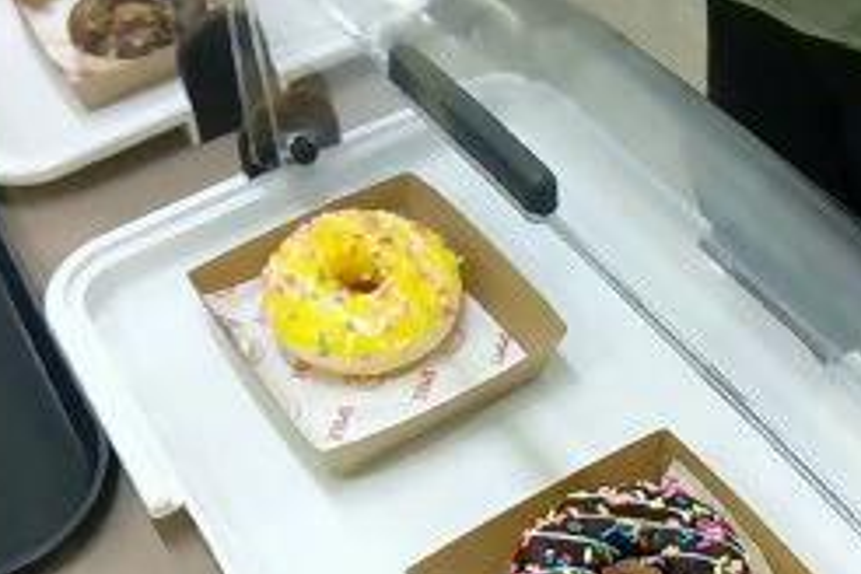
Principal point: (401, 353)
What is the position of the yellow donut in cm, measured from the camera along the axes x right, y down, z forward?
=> -1.7, -3.3, 60.4
